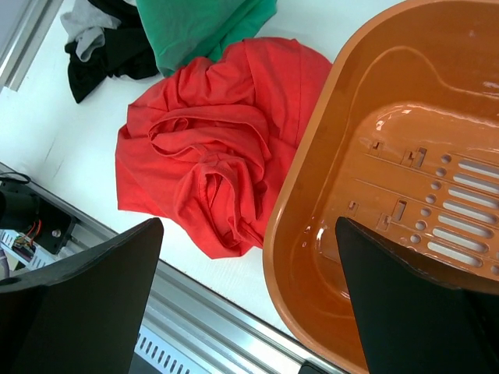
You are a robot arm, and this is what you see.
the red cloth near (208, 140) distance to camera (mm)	360
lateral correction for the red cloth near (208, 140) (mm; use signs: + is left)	48
